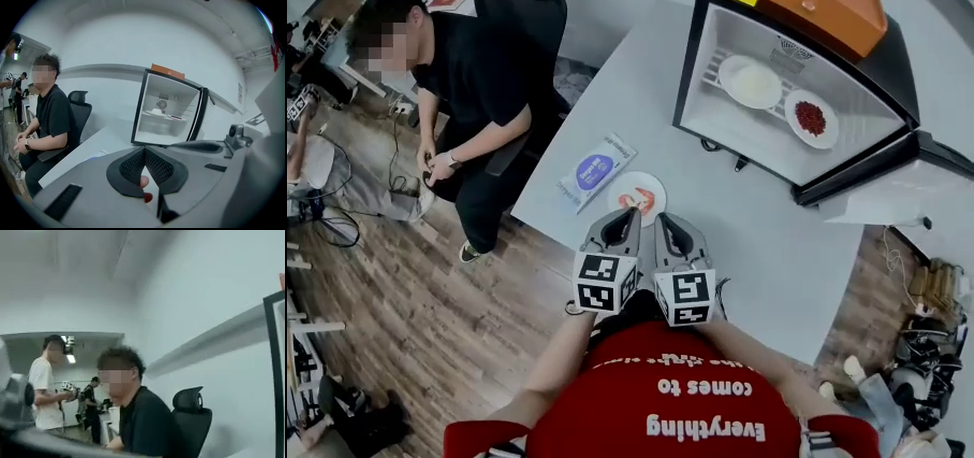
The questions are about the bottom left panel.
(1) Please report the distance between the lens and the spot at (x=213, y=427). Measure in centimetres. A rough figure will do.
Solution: 112 centimetres
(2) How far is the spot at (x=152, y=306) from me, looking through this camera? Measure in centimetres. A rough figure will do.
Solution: 227 centimetres
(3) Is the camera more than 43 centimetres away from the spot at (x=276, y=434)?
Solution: No
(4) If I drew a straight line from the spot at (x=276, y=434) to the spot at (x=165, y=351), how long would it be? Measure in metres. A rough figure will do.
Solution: 1.58 metres
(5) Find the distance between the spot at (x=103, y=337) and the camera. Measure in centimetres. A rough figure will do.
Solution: 305 centimetres
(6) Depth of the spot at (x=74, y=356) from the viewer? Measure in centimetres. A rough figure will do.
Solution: 490 centimetres
